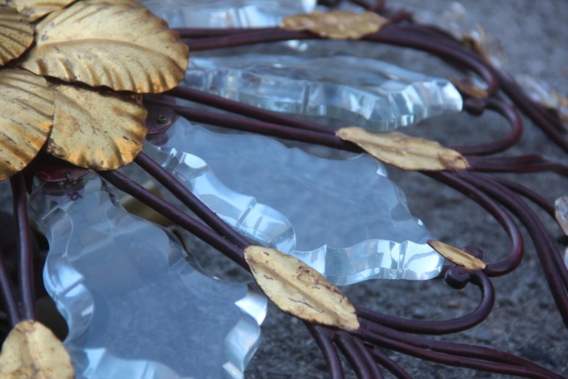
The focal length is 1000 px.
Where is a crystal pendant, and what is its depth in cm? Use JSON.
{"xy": [301, 204], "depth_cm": 26.2}
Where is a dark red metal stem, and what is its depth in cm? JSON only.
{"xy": [245, 110], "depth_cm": 28.6}
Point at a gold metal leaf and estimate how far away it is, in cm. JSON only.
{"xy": [405, 150], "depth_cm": 28.6}
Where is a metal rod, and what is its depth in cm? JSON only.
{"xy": [24, 248], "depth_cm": 24.1}
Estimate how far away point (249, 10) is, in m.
0.338
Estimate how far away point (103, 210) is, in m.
0.255
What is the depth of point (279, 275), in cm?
24.2
